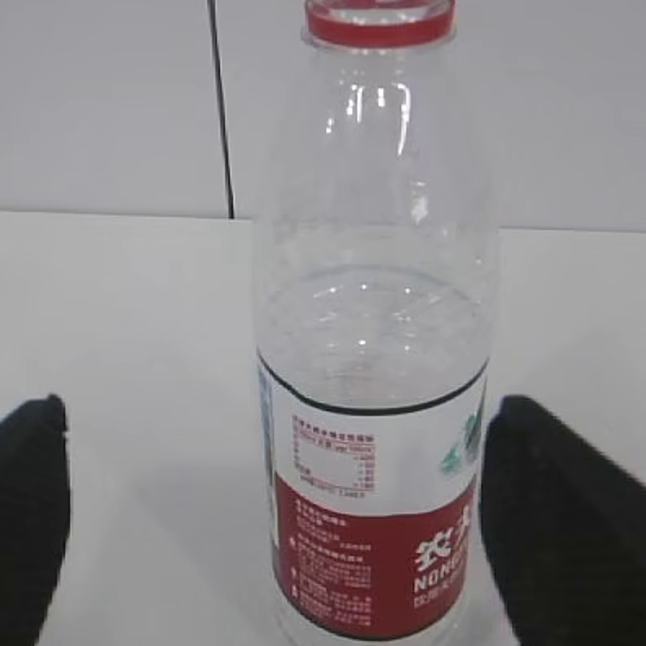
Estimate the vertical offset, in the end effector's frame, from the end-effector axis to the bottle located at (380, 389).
33 millimeters down.
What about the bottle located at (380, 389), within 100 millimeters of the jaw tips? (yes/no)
Yes.
